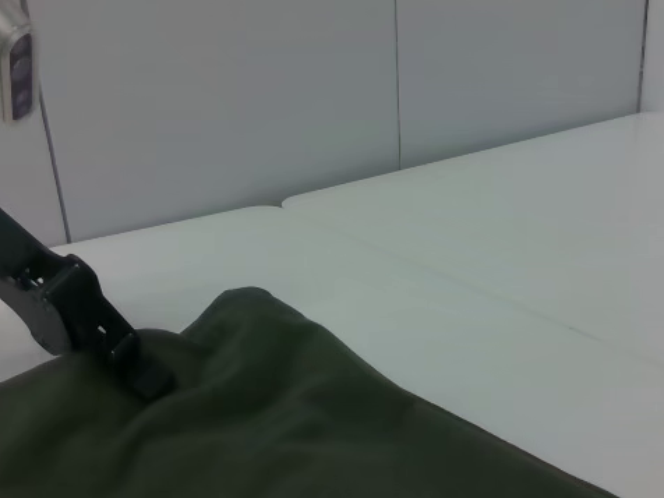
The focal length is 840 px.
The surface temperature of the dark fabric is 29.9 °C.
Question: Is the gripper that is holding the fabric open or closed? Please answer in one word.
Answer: Closed

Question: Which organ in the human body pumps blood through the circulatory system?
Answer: The heart pumps blood through the circulatory system.

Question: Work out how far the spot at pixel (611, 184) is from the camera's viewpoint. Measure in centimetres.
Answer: 86.2 cm

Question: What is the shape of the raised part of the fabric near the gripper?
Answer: The raised part of the fabric forms a rounded peak.

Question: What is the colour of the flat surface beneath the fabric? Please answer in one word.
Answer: White

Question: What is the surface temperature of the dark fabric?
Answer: The surface temperature of the dark fabric is 29.9 °C.

